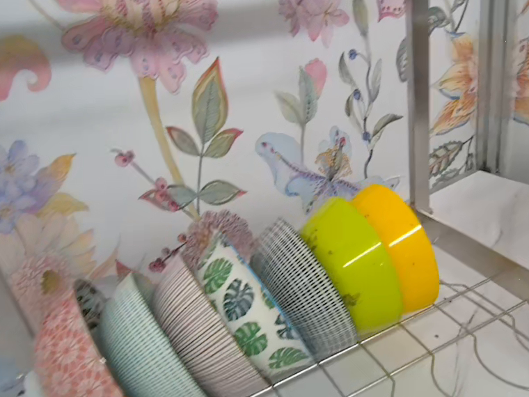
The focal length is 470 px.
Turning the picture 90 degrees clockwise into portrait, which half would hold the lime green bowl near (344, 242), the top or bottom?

bottom

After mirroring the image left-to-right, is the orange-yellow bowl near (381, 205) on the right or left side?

left

